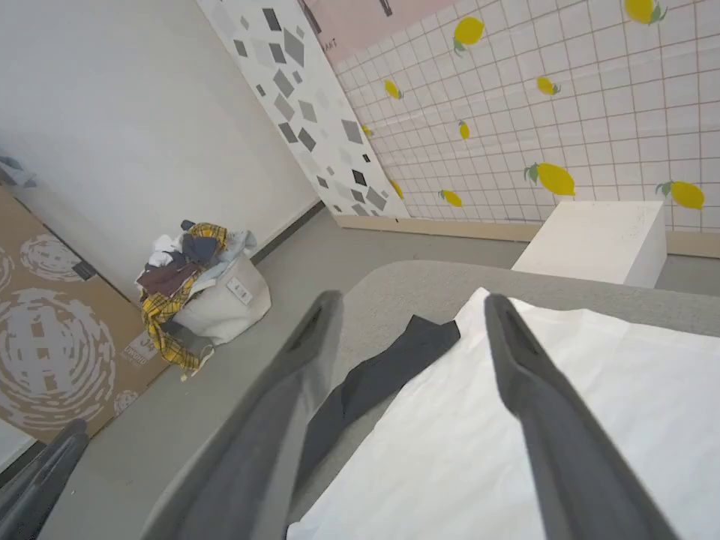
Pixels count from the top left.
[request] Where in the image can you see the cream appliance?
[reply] No cream appliance in view, so I can't say.
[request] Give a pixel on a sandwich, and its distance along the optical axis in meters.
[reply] I can't find the sandwich in this picture.
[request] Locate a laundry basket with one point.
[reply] x=212, y=293
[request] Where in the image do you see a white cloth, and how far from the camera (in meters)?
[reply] x=634, y=420, 0.2 metres
